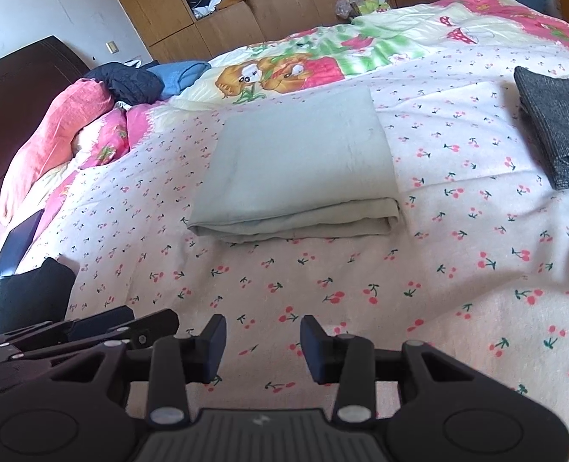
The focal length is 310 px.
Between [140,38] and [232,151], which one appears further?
[140,38]

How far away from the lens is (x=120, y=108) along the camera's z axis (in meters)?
0.967

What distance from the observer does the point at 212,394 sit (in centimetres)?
17.2

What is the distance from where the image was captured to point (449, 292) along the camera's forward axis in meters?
0.192

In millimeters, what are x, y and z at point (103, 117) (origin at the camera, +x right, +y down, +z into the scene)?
(-574, -373, 857)

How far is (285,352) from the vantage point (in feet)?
0.614

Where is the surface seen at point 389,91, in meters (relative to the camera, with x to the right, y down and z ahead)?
(0.164, -0.214, 0.437)

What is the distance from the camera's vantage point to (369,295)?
0.214 metres

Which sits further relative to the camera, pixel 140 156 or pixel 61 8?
pixel 61 8

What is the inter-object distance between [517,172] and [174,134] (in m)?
0.583

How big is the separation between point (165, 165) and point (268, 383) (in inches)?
16.50

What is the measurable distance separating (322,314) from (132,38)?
2439mm

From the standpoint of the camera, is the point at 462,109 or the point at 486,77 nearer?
the point at 462,109

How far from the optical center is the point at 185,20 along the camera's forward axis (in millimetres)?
1848

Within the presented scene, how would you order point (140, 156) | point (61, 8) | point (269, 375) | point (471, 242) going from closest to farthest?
point (269, 375), point (471, 242), point (140, 156), point (61, 8)

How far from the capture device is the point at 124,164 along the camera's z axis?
59.5 cm

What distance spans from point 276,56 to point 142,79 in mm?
435

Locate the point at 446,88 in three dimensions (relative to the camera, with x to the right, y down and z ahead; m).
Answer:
(0.242, -0.210, 0.391)

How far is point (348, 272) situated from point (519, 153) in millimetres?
242

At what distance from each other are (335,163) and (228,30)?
2178mm

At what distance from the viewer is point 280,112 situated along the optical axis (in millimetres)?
398

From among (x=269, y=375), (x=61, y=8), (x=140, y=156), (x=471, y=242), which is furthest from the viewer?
(x=61, y=8)

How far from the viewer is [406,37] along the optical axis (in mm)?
589
